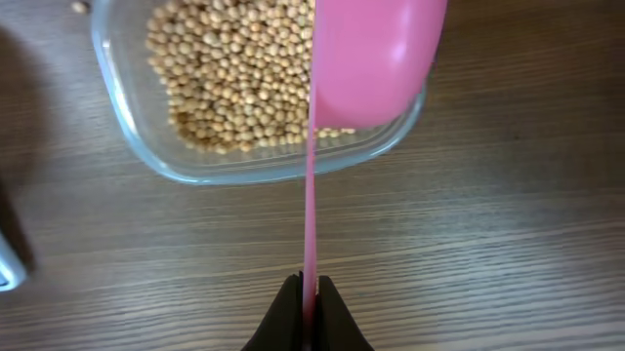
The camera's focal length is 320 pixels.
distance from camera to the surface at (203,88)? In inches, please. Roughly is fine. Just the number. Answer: 8
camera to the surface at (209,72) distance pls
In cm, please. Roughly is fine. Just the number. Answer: 19
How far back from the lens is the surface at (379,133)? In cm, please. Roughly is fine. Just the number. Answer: 17
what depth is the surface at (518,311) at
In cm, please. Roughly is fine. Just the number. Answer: 29
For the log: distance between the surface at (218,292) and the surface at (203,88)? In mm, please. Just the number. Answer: 179
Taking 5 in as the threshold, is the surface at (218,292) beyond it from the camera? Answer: Yes
